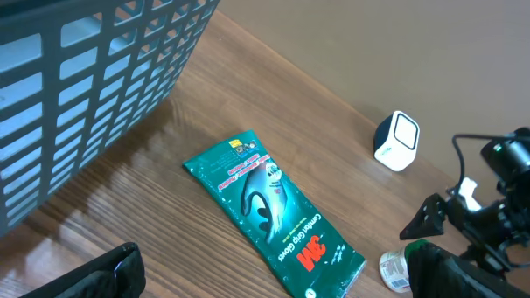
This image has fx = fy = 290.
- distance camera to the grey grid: 22.3cm
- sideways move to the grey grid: Left 19.1cm
